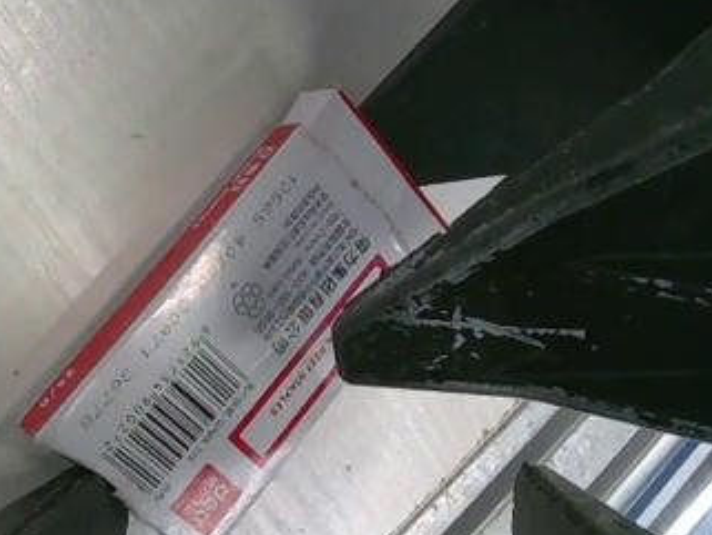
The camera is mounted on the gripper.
[request] What is the distance between the camera and the spot at pixel (169,203)?
[reply] approx. 0.150m
[request] Estimate depth: the spot at pixel (158,172).
[reply] approx. 0.148m
[request] Less than 0.07m between the lens and the spot at pixel (165,318)?
[reply] no
[request] Give the depth of the spot at pixel (109,243) relative to the camera.
[reply] approx. 0.144m
[request] Which one's nearer, the spot at pixel (25,118) or the spot at pixel (502,209)?
[reply] the spot at pixel (502,209)
[request] Distance from the spot at pixel (502,209) to the spot at pixel (169,203)?
[reply] approx. 0.065m
[request] Please report the distance between the lens and the spot at pixel (444,265).
[reply] approx. 0.113m
[request] How much is the distance from the spot at pixel (158,172) to the spot at pixel (165,318)?
[reply] approx. 0.026m
